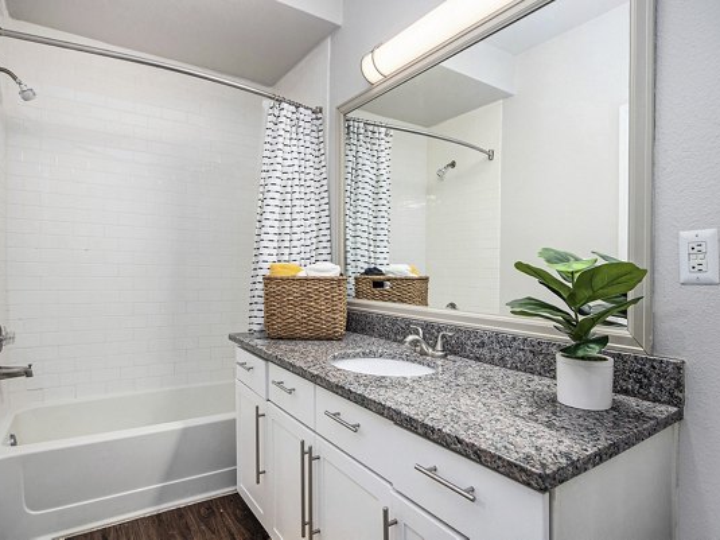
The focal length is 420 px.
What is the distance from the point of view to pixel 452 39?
1541mm

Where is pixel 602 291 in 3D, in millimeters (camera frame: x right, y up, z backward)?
(513, -46, -872)

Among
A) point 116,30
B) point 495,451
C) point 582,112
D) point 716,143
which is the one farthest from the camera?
point 116,30

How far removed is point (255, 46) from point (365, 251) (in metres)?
1.40

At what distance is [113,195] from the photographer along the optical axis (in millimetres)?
2576

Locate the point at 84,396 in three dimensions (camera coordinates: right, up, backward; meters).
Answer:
(-1.63, -0.75, -2.48)

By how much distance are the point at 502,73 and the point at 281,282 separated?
3.83 ft

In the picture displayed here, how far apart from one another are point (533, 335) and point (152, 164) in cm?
251

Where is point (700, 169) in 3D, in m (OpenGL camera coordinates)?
(0.76, 0.22, -0.91)

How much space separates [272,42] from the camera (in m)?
2.37

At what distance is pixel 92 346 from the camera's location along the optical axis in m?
2.52

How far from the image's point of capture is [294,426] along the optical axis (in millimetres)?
1406

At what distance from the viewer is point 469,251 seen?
5.01ft

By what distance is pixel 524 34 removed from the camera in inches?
51.4

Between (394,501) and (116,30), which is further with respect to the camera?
(116,30)

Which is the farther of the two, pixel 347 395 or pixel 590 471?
pixel 347 395

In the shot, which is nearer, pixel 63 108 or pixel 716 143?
pixel 716 143

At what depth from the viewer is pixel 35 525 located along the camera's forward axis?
175 cm

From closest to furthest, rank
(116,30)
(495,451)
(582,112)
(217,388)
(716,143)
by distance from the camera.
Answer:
(495,451), (716,143), (582,112), (116,30), (217,388)

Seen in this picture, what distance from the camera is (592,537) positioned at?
0.73 metres

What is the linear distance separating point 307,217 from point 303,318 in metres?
0.65

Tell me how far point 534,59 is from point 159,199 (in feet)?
7.68

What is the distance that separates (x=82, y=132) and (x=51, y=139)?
161 mm
